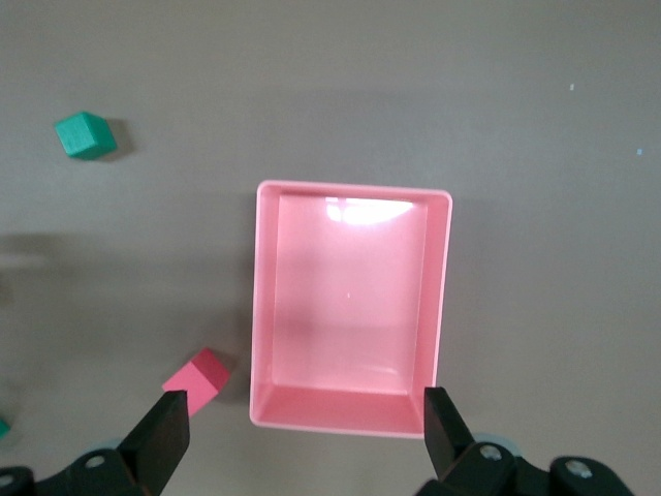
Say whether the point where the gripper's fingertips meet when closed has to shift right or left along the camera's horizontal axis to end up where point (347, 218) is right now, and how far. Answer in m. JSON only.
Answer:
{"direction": "right", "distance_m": 0.032}

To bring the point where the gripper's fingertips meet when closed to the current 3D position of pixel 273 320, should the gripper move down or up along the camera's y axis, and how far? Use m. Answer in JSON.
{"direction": "down", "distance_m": 0.049}

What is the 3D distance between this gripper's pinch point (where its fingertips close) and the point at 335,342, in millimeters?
457

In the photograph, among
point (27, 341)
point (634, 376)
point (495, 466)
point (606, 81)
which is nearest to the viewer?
point (495, 466)

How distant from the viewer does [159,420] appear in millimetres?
125

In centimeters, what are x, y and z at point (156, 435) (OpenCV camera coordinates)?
(-5.4, 5.7, 12.1)

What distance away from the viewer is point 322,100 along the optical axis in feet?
1.883

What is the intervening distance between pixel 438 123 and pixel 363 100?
11.3 centimetres

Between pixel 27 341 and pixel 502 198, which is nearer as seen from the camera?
pixel 502 198

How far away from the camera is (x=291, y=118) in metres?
0.579

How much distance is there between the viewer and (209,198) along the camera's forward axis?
59.8 cm

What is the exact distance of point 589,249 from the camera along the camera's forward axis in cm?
57.9

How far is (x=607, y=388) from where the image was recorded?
0.601 m

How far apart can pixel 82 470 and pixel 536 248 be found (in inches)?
23.87

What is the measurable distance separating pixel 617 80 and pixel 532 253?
10.44 inches

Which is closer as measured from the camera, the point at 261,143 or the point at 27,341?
the point at 261,143

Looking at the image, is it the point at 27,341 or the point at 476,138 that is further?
the point at 27,341

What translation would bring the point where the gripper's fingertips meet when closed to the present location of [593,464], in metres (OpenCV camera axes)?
(0.074, -0.008, -0.068)

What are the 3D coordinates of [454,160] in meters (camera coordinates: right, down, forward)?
(0.175, -0.128, 0.575)

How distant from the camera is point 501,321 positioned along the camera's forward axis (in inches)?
23.52

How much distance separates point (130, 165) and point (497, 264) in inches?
22.31

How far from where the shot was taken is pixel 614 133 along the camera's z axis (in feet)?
1.836

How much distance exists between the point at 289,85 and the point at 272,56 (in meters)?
0.048

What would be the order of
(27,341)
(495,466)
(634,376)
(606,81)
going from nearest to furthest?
(495,466) < (606,81) < (634,376) < (27,341)

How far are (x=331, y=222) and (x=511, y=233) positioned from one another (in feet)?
0.869

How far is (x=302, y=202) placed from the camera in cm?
59.0

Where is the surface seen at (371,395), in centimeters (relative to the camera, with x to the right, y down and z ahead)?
(5.9, 22.4, 61.3)
